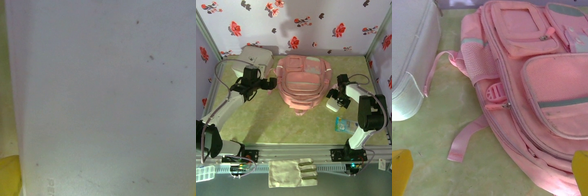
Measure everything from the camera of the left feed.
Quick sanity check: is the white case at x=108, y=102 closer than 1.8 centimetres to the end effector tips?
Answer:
no
